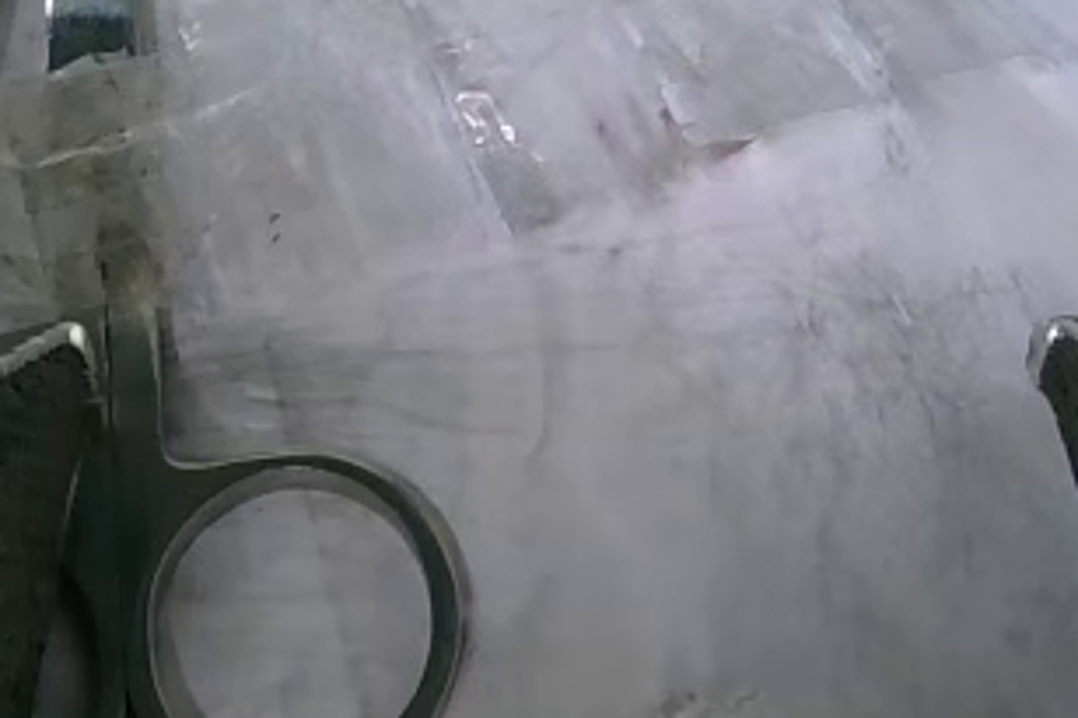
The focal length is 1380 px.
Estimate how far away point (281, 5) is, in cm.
13.6
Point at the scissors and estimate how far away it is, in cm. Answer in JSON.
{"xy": [145, 506], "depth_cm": 10.0}
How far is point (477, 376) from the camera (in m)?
0.109
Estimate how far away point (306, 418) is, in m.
0.107
